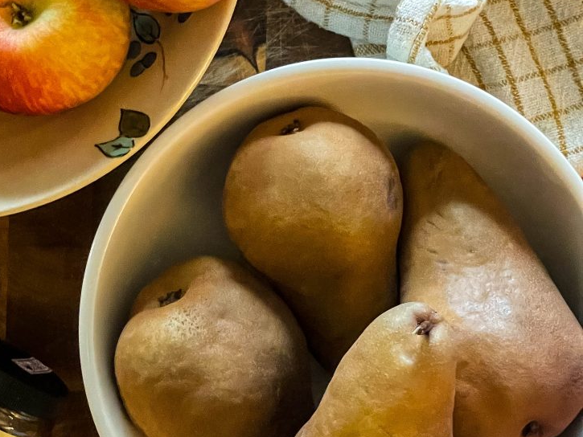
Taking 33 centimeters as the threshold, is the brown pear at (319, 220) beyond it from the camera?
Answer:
yes
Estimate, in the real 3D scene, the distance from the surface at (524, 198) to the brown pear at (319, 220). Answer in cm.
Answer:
9.5 centimeters
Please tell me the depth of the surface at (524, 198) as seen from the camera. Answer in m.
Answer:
0.534 meters
